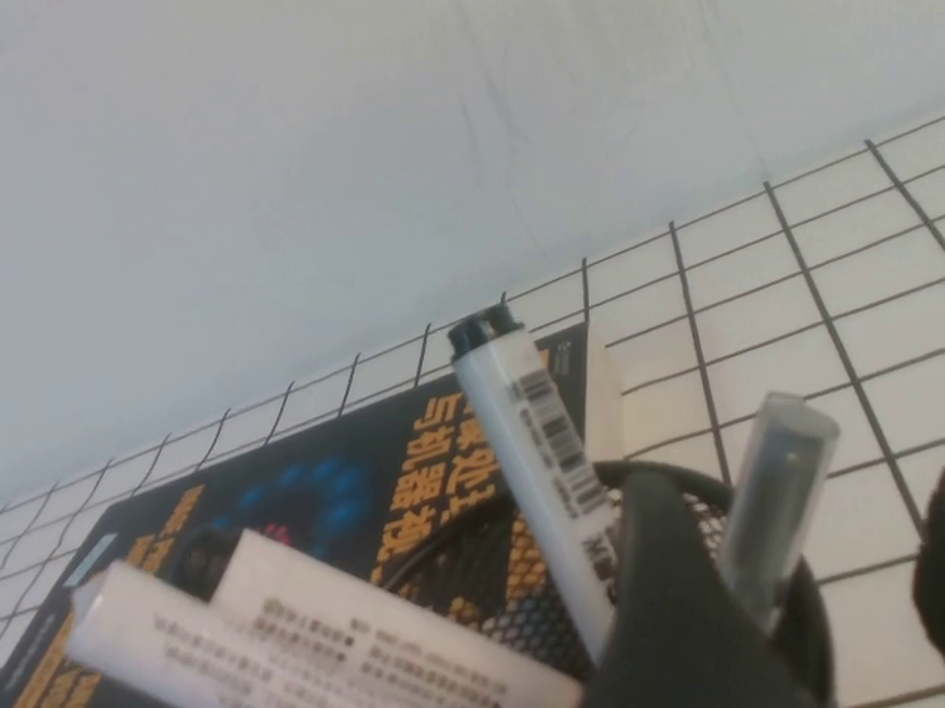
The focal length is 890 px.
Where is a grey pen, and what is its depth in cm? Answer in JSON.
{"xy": [775, 472], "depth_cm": 11.8}
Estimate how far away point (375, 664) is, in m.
0.155
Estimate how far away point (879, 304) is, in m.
0.333
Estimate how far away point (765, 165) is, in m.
0.447
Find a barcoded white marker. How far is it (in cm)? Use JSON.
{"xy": [539, 472], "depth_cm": 15.9}
